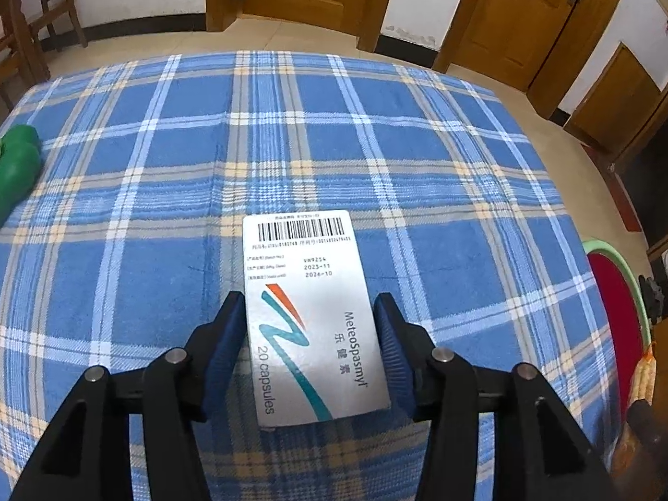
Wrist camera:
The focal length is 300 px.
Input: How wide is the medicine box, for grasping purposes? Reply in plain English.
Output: I'd put it at 0.049 m.
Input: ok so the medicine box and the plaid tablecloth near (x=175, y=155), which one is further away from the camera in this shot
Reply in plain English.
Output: The plaid tablecloth is farther.
